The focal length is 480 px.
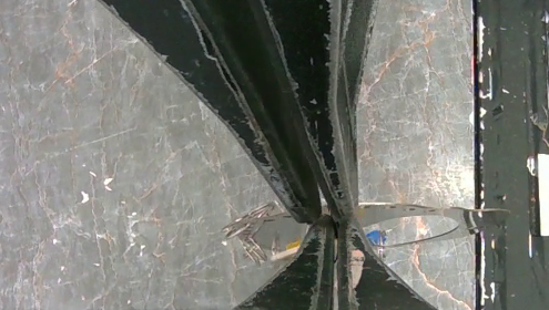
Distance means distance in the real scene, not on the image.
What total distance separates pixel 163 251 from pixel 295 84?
14.47 inches

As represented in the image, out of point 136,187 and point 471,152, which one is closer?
point 471,152

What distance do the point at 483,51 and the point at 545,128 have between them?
0.09 meters

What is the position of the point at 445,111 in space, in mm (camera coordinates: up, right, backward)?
(39, 151, -409)

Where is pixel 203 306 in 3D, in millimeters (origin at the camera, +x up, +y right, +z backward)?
(-127, -58, -412)

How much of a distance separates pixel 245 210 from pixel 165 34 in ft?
1.13

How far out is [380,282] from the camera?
9.2 cm

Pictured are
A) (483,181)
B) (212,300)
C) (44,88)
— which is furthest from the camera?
(44,88)

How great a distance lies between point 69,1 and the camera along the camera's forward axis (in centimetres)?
53.4

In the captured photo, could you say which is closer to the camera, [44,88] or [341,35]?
[341,35]

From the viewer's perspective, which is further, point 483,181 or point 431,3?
point 431,3

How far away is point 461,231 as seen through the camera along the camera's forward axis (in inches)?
14.89

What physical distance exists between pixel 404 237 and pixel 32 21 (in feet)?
1.43

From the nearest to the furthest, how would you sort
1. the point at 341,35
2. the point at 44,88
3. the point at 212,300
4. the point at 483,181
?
the point at 341,35, the point at 483,181, the point at 212,300, the point at 44,88

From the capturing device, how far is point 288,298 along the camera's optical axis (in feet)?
0.28

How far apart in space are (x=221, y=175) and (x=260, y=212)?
0.164ft

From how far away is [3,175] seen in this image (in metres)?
0.49

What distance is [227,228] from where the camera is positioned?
1.396 ft

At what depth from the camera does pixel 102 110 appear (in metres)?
0.49

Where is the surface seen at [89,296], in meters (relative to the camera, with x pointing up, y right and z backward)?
(-0.123, -0.158, -0.438)

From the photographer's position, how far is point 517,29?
1.357ft

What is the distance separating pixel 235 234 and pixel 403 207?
0.15 meters

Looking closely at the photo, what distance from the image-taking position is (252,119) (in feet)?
0.33
